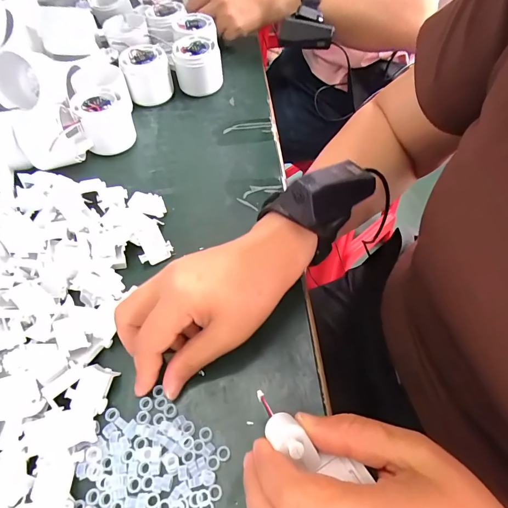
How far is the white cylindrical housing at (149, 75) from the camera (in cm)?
45.3
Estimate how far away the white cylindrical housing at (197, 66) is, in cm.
46.3
